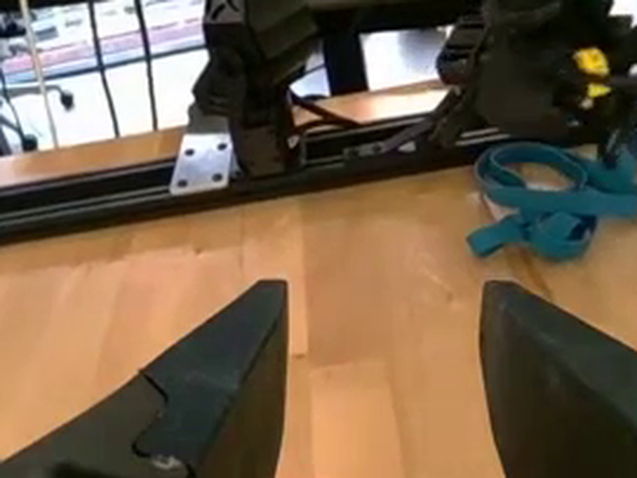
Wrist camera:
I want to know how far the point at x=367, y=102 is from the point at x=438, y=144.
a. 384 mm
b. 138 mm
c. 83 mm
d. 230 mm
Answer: b
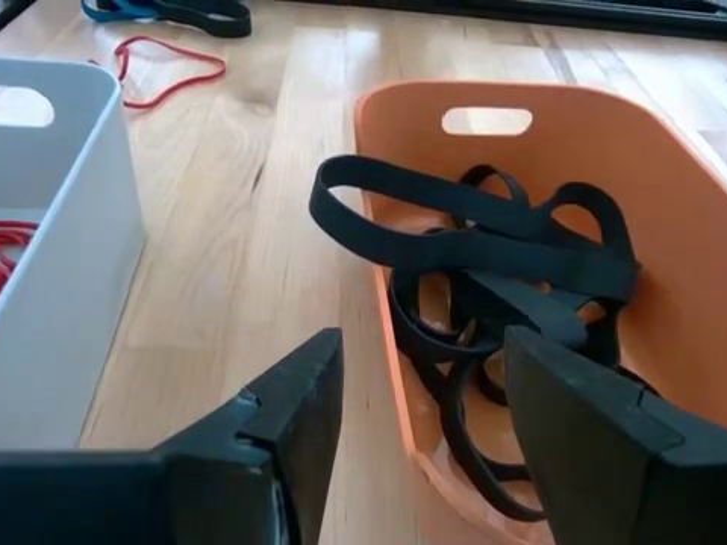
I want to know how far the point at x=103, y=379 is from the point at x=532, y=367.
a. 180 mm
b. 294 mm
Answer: a
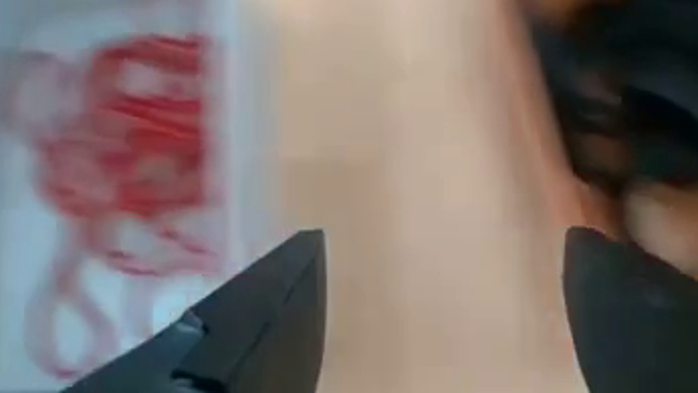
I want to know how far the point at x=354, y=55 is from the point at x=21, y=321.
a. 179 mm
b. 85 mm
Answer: a
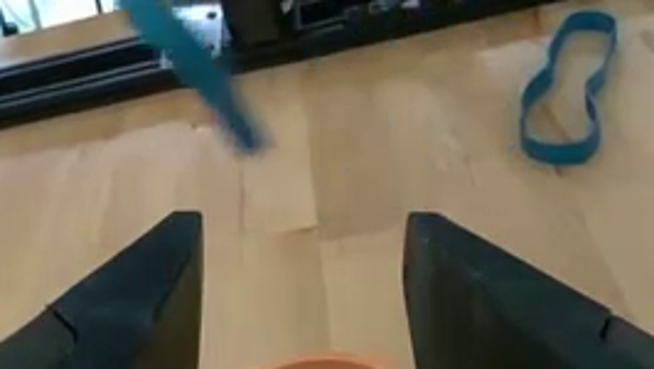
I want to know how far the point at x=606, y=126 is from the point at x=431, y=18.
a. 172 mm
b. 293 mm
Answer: a
